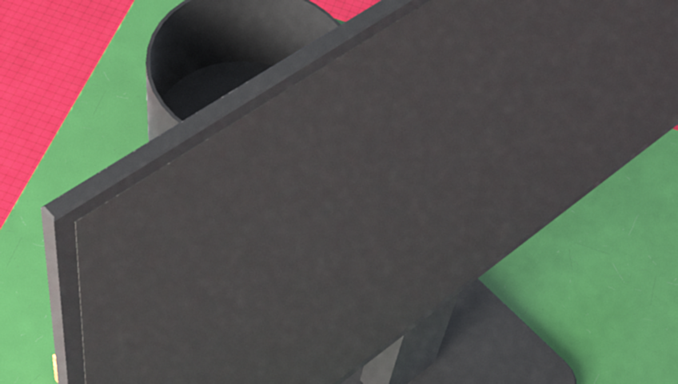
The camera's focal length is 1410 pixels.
lens-to-point [63, 330] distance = 58 cm
distance from camera to point [81, 85] = 222 cm
depth of point [230, 279] = 66 cm
camera depth of point [157, 97] = 109 cm
